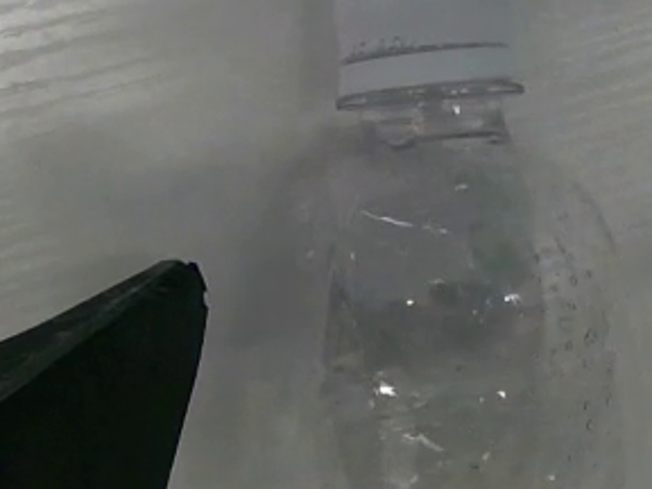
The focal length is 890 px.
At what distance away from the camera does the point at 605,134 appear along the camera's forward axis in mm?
180

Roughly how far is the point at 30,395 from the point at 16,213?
77 millimetres

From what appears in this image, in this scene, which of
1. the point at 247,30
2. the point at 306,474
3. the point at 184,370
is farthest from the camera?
the point at 306,474

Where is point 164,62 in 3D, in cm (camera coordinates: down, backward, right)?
(-3.4, -16.8, -2.9)

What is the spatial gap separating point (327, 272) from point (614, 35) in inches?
3.03

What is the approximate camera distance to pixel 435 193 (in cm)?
17.8

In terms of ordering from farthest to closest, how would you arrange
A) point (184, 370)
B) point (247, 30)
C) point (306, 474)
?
point (306, 474), point (247, 30), point (184, 370)

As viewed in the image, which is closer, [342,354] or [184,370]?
[184,370]

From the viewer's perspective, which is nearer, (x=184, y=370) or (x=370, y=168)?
(x=184, y=370)

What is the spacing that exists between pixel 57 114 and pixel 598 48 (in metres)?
0.105

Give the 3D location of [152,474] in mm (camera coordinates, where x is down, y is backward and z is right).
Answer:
(33, -136, -24)

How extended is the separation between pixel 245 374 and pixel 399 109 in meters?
0.061

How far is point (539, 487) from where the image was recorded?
0.611ft

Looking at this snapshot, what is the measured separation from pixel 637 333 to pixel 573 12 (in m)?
0.072

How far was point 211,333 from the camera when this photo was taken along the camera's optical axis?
180 millimetres

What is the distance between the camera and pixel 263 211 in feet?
0.578

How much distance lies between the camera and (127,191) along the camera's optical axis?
0.173 meters

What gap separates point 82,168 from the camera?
0.561 ft

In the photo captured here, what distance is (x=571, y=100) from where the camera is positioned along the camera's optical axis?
17.8 centimetres

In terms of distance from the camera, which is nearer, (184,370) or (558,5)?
(184,370)

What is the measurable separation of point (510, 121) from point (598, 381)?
0.199 feet

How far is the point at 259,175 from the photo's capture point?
0.174 meters

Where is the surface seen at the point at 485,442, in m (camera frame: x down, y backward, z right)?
(0.041, -0.182, 0.033)
